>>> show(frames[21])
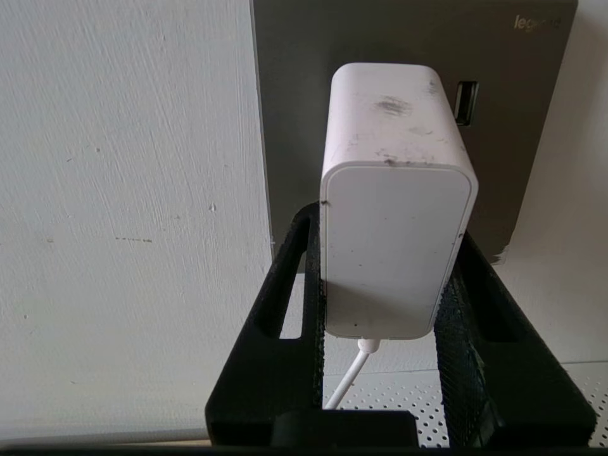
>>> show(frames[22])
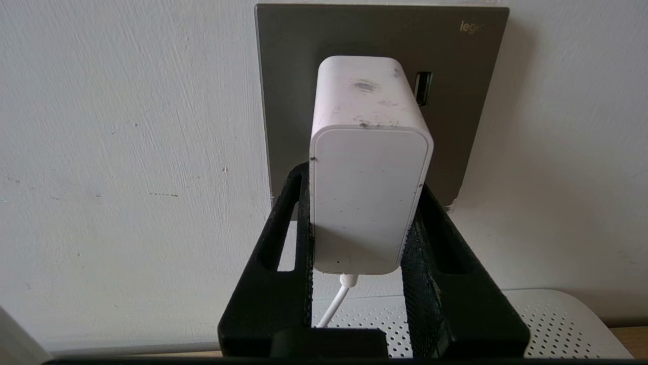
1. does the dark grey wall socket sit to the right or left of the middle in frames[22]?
right
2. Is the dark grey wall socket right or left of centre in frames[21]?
right
